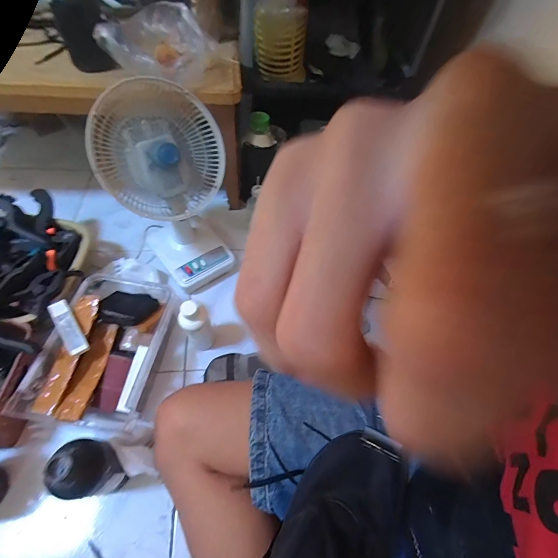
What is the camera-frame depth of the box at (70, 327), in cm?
49.8
